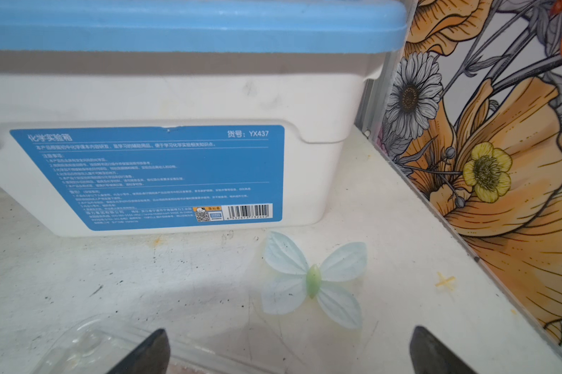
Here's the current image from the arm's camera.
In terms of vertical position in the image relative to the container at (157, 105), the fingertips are further down.
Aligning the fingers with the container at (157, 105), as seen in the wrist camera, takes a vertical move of 7 cm up.
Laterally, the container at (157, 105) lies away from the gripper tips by 8 cm left.
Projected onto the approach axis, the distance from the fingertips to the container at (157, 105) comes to 10 cm.
